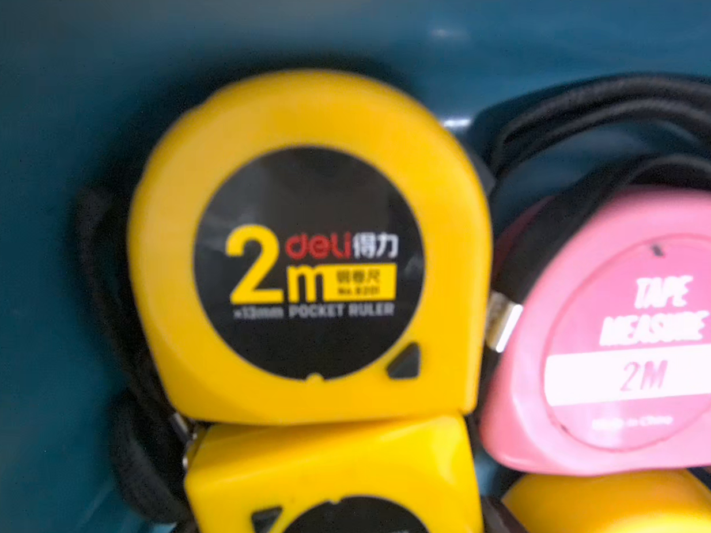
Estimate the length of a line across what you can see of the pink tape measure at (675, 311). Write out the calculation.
Real size ≈ 7.8 cm
Edge pixels: (668, 467), (688, 79)
Apparent size = sqrt((688 - 668)^2 + (467 - 79)^2) = 389 px
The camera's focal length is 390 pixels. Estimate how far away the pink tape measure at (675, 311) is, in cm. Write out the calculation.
Distance from the camera = focal length * real size / apparent size = 390 * 7.8 / 389 = 7.8 cm
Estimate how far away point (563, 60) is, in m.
0.068
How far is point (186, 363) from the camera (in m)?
0.067
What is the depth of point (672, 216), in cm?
7.3
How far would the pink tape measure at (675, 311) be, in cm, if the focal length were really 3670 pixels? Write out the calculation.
Distance from the camera = focal length * real size / apparent size = 3670 * 7.8 / 389 = 73.6 cm
